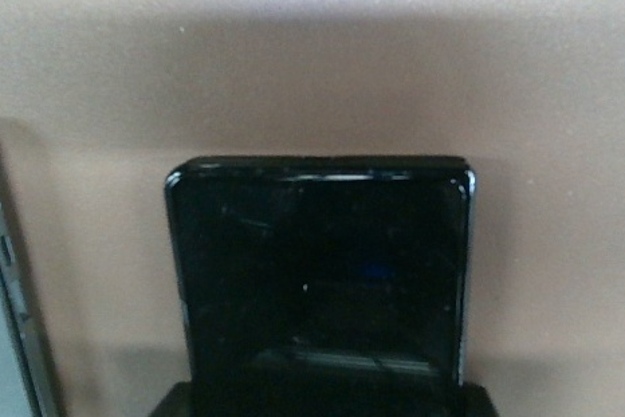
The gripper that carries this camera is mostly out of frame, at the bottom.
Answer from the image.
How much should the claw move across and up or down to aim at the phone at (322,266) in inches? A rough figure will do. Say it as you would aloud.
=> Zero inches to the left; two inches up.
